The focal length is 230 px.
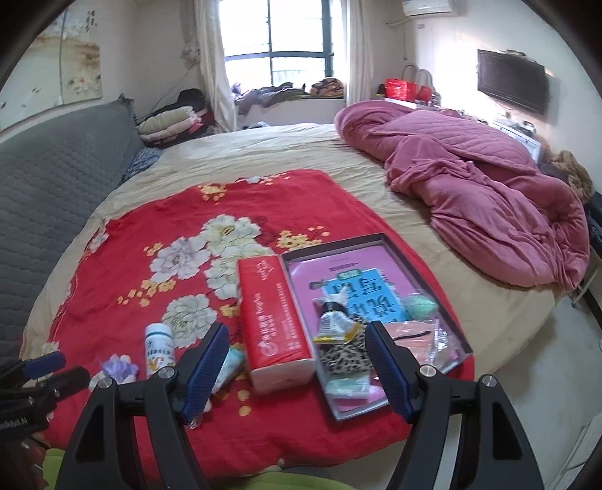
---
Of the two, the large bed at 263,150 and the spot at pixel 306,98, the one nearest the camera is the large bed at 263,150.
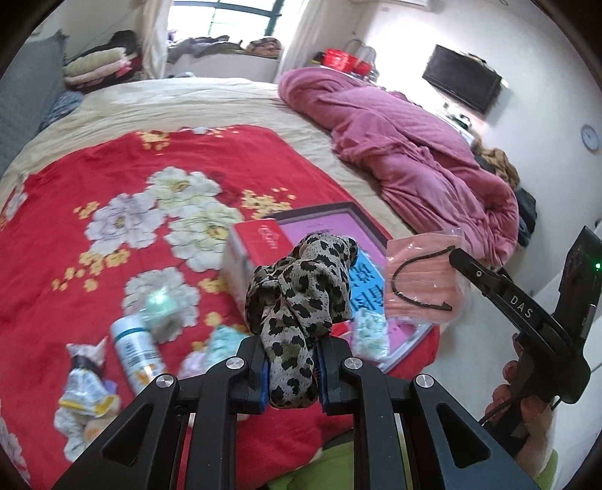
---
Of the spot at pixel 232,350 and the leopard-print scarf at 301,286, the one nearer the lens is the leopard-print scarf at 301,286.
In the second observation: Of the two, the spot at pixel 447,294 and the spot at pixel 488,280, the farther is the spot at pixel 447,294.
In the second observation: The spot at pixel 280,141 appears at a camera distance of 25.4in.
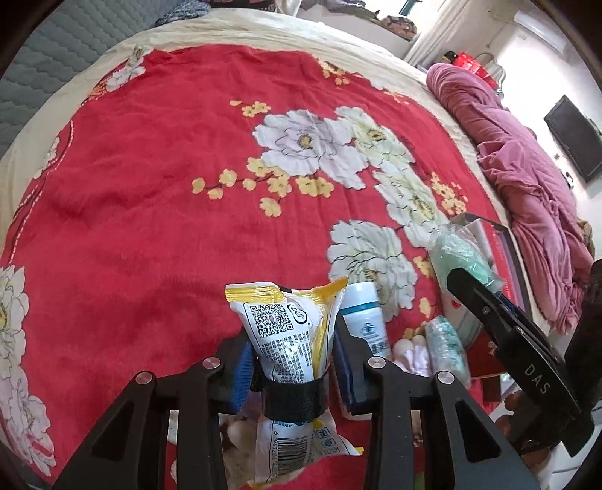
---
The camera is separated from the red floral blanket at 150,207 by 7.0in.
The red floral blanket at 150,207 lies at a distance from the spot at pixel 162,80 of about 11.4in.
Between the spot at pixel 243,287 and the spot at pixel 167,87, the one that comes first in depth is the spot at pixel 243,287.
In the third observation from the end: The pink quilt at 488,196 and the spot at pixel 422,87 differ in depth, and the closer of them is the pink quilt at 488,196.
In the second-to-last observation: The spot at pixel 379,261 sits 17.2in from the camera.
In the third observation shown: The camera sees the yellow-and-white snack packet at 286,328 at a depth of 3.6in.
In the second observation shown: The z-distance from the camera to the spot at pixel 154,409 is 2.0in.
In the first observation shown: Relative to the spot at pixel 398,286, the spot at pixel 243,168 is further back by 19.6in.
